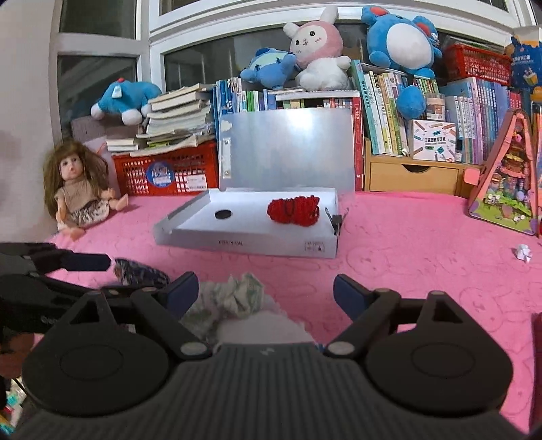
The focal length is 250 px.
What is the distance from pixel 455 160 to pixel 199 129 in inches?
24.80

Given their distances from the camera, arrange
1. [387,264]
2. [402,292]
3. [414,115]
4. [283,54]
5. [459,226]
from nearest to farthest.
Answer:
[402,292] < [387,264] < [459,226] < [414,115] < [283,54]

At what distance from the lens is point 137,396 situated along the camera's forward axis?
3.6 cm

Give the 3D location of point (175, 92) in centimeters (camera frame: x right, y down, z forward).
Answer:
(-23.6, -31.4, 56.2)

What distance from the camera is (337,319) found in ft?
0.761

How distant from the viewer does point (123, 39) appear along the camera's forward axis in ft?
2.061

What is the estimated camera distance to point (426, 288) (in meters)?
0.251

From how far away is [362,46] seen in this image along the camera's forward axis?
2.065ft

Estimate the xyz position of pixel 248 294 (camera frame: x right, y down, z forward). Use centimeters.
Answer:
(-1.6, 6.7, 20.4)

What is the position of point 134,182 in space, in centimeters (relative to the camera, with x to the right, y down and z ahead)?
(-41.8, -10.3, 71.1)

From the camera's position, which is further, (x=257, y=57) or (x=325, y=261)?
(x=257, y=57)

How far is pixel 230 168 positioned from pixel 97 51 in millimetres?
633

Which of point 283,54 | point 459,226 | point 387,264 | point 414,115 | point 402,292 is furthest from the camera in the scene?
point 283,54

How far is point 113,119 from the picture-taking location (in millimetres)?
646

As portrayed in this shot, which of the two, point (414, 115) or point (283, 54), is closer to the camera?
point (414, 115)

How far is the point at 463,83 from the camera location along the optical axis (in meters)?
0.428

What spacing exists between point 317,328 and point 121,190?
0.764m

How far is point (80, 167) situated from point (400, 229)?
0.719 meters

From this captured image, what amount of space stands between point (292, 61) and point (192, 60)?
506 mm

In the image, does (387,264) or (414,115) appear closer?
(387,264)

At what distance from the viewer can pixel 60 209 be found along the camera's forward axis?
0.445m

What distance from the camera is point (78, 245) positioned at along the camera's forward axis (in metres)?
0.416

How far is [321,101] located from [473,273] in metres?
0.493
